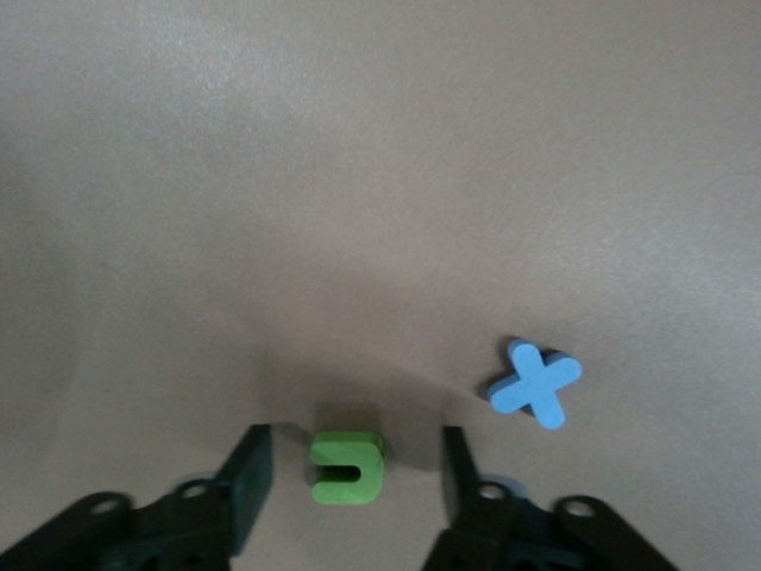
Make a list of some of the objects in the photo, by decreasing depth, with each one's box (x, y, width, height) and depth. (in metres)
1. green foam letter: [310, 432, 74, 74], 0.154 m
2. blue foam letter x: [488, 339, 93, 90], 0.146 m

